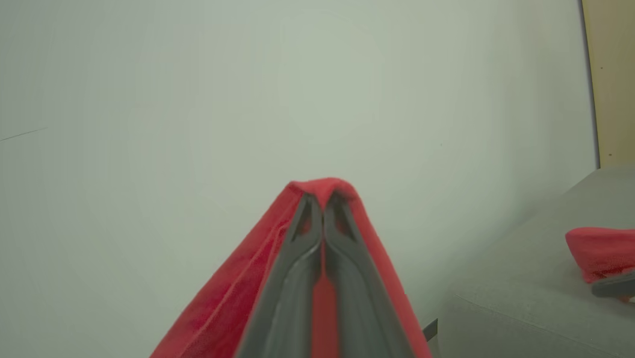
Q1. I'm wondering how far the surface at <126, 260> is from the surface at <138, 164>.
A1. 7 inches.

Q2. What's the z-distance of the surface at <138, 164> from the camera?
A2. 21 inches.

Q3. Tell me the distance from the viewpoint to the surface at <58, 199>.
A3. 19 inches.

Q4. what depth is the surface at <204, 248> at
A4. 24 inches.

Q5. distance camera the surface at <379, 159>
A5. 31 inches.

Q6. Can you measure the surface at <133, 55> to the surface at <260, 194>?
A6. 14 inches.

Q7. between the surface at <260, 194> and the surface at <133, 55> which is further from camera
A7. The surface at <260, 194>.

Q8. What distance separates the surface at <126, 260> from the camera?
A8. 21 inches.

